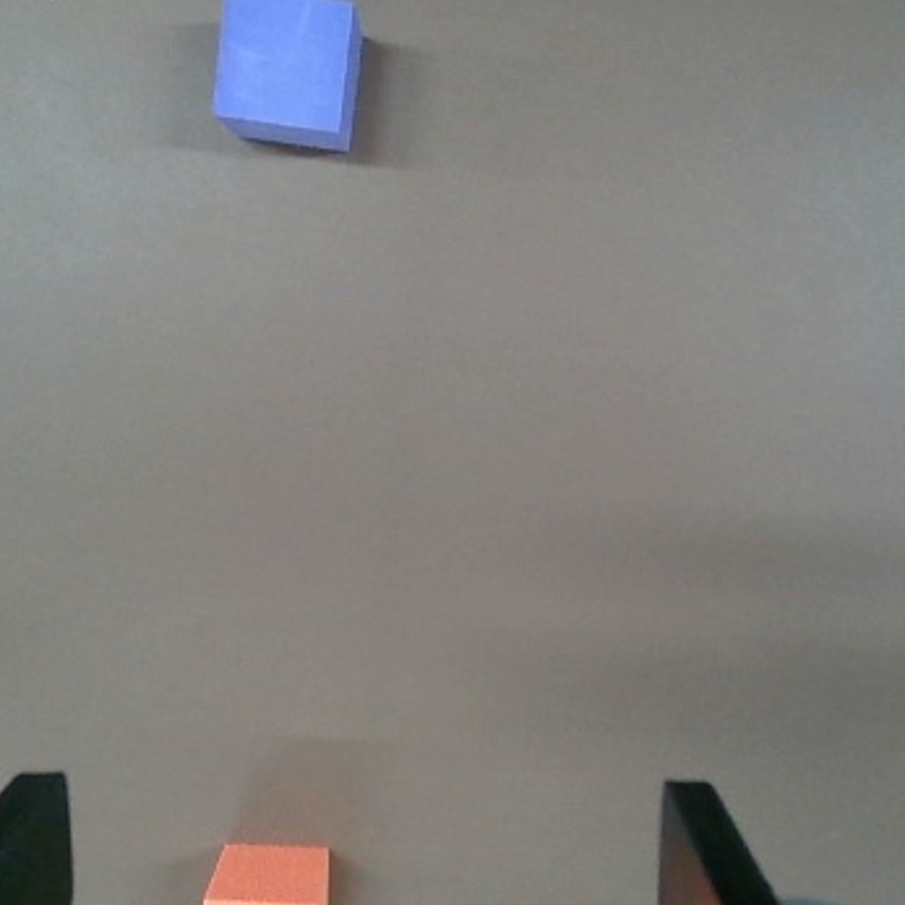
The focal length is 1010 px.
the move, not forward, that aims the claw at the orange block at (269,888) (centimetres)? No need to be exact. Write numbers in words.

Left by eight centimetres, down by twenty-three centimetres.

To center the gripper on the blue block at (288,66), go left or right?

Left.

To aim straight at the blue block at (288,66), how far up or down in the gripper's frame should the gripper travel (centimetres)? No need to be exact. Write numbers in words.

Up by nineteen centimetres.

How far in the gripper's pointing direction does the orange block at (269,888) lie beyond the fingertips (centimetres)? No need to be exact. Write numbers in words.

Thirty-six centimetres.

